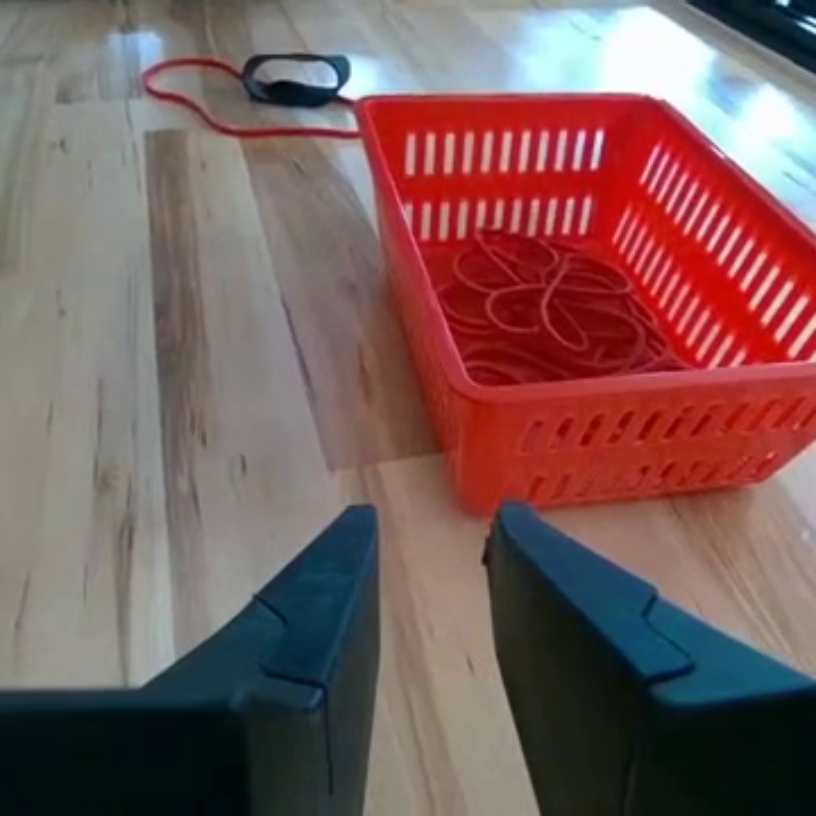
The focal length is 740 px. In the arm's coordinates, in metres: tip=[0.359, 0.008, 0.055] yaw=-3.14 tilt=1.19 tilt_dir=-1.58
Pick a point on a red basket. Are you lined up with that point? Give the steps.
Red basket: at (592, 171)
Where the gripper would land if lowered vertically: (413, 732)
Error right in the picture ≈ 0.070 m
Error up in the picture ≈ 0.195 m
Picture right, in the arm's axes = (cos(yaw), sin(yaw)) = (cos(-3.14), sin(-3.14)) = (-1.000, -0.002)
Picture up, in the arm's axes = (-sin(yaw), cos(yaw)) = (0.002, -1.000)
Move = error right · picture right + error up · picture up = 0.070 · (-1.000, -0.002) + 0.195 · (0.002, -1.000) = (-0.070, -0.195) m
Target = tip + move = (0.359, 0.008) + (-0.070, -0.195) = (0.289, -0.187) m
Distance to move = √((-0.070)² + (-0.195)²) = 0.207 m
Lined up (within 0.02 m)? 0.207 ≥ 0.02, so no
